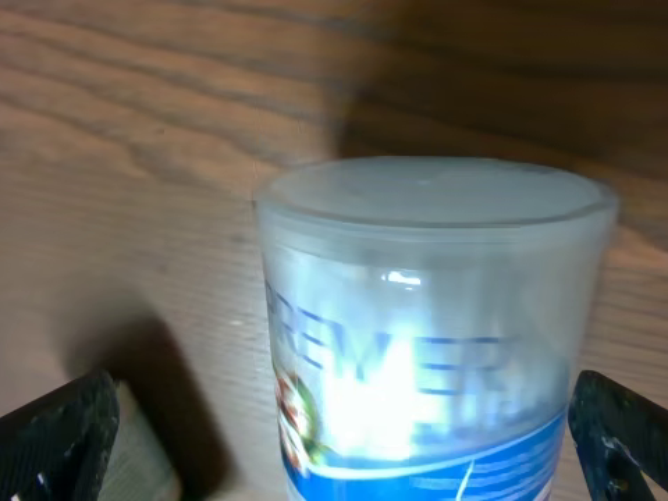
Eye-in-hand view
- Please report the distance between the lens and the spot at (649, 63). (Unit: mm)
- ~119 mm
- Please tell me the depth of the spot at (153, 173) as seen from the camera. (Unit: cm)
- ~17.2 cm
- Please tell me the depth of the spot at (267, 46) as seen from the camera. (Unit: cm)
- ~14.6 cm
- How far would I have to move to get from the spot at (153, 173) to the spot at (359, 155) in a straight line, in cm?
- ~8.1 cm
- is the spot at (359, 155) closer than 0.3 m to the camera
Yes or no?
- yes
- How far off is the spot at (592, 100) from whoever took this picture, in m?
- ~0.126 m
